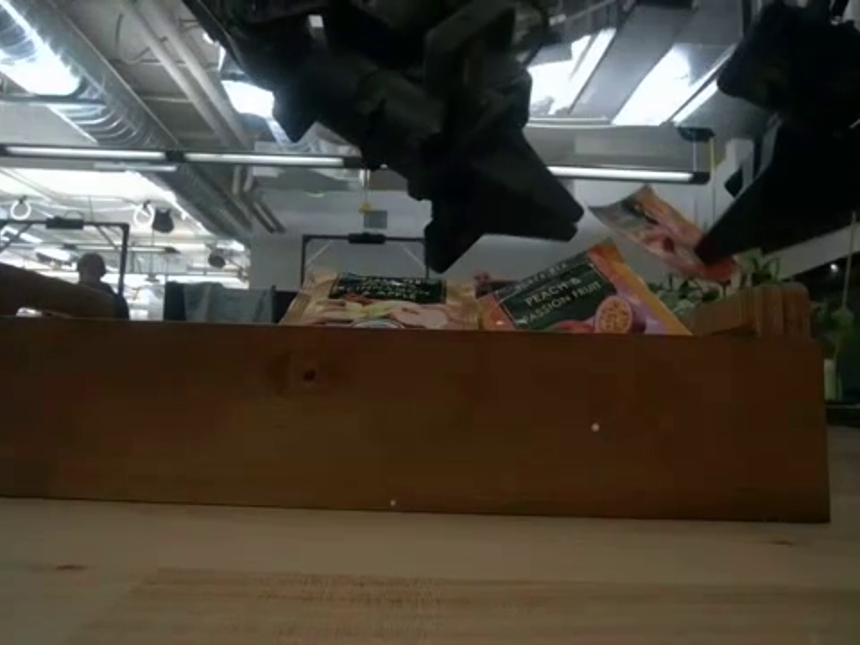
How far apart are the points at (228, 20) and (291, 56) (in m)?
0.043
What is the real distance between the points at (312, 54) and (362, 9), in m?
0.045
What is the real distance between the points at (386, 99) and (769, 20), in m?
0.212
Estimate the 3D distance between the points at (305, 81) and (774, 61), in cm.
27.6
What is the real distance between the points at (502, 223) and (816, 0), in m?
0.190
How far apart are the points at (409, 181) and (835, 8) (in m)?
0.238
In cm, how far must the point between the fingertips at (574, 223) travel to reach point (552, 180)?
2.8
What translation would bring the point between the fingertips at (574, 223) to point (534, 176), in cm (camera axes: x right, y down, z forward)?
-2.4, -2.6, -0.5
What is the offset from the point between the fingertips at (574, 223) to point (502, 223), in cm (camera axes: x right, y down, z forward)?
-3.9, -0.2, 1.3
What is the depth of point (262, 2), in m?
0.366
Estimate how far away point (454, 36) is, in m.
0.278
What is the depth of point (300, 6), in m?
0.366
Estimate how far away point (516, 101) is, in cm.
33.6
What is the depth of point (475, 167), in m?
0.323
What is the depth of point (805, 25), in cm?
29.3
